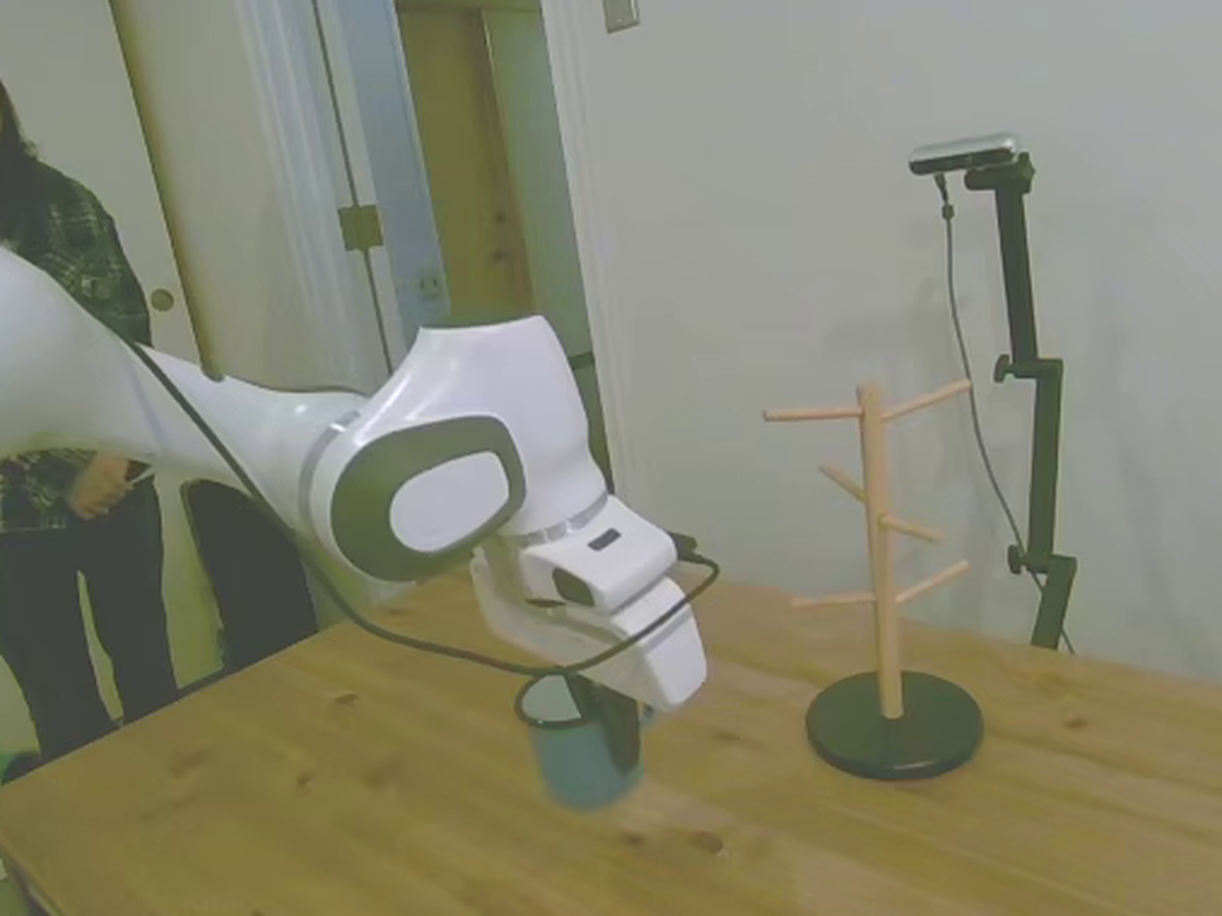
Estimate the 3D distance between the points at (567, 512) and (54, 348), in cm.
27.5
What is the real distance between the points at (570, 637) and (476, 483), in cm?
16.0
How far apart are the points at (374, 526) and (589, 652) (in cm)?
18.7
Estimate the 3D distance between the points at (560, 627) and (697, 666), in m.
0.10
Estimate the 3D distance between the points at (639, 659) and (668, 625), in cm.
3.0
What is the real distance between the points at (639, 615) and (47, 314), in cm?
33.3
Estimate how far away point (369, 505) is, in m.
0.49
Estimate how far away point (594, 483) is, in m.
0.59
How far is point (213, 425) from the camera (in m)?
0.54
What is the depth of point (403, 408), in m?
0.51
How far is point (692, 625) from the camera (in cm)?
57.5
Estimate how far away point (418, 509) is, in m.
0.50
